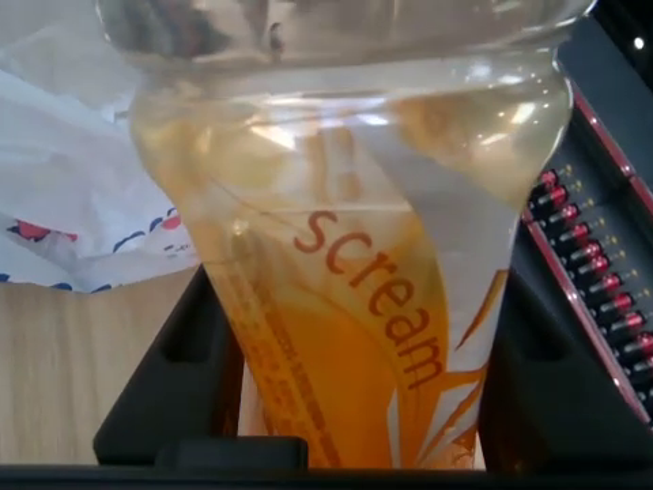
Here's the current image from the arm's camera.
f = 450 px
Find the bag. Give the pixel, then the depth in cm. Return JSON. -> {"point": [6, 162], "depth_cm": 13.1}
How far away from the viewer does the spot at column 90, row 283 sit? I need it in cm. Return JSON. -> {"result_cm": 17.2}
